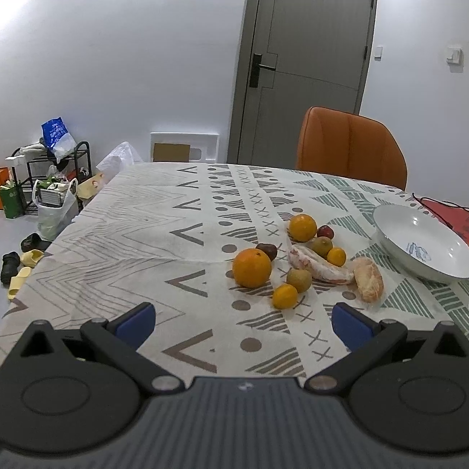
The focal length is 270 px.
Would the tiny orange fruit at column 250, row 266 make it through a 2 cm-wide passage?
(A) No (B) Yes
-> A
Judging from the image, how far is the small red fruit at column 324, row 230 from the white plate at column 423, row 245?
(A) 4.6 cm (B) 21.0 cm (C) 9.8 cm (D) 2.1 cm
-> B
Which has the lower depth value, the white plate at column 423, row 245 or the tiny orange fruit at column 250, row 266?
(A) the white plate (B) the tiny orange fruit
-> B
